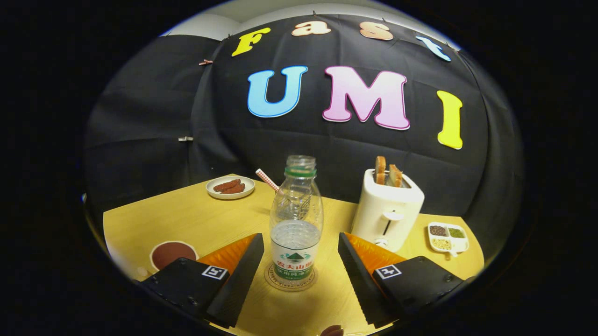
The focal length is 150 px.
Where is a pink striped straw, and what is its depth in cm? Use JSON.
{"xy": [262, 175], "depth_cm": 33.9}
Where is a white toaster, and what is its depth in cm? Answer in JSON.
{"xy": [389, 206], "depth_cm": 22.5}
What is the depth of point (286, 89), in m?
0.594
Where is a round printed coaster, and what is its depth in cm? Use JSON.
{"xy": [308, 281], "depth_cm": 18.1}
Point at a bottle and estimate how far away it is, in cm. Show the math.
Location: (297, 211)
Edges: (270, 220), (323, 220)
Size in the image = 323 - 270 = 53 px
True size ≈ 5.3 cm
Depth = focal length · true size / size in the image = 150 · 5.3 / 53 = 15.0 cm
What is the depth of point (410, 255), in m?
0.230
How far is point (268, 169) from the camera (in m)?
0.740
